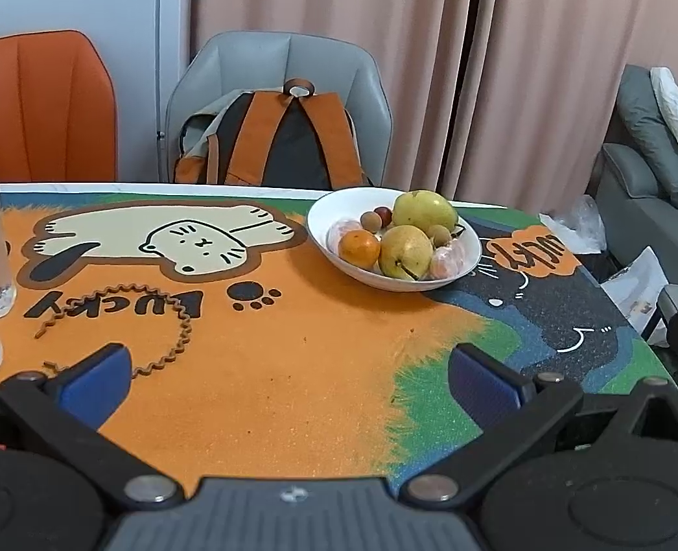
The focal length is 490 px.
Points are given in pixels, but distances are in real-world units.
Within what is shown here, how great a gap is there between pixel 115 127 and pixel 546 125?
5.419 feet

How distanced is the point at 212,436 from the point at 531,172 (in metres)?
1.955

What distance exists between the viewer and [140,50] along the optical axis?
3.317 ft

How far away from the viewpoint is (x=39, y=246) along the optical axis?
18.85 inches

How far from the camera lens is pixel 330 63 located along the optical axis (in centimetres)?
95.3

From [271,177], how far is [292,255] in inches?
13.45

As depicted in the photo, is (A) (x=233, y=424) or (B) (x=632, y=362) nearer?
(A) (x=233, y=424)

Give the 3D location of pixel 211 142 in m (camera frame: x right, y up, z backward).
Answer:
(-0.235, 0.245, -0.848)

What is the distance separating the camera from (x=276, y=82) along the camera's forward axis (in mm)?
967

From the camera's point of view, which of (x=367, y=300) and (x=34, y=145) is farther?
(x=34, y=145)

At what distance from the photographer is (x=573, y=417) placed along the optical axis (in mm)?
88

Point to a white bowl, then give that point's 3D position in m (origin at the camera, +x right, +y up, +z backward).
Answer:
(465, 262), at (0.142, 0.013, -0.526)

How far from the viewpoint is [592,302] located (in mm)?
551

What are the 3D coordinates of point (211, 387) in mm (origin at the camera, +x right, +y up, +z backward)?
(-101, -92, -375)

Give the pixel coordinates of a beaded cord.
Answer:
[186, 331]

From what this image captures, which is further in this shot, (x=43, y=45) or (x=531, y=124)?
(x=531, y=124)

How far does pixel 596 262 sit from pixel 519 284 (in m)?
1.549

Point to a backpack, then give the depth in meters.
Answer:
(279, 144), 0.868 meters

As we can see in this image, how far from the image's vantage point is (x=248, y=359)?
1.332 feet

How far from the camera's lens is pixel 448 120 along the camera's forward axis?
1715 millimetres
